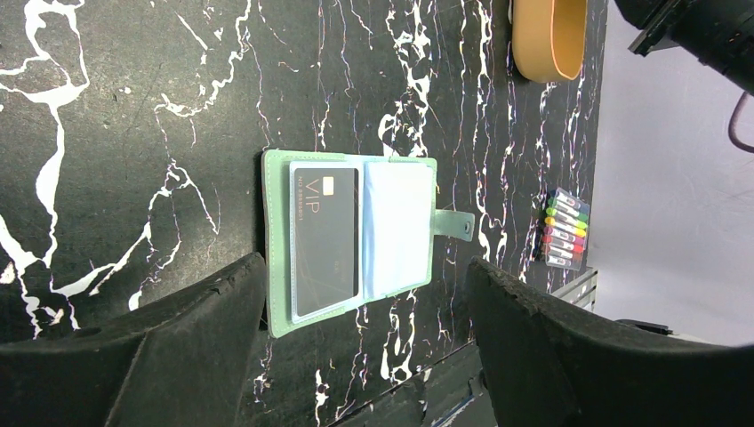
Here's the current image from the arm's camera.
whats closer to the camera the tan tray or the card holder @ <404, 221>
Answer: the card holder
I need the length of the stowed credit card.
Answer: approximately 87 mm
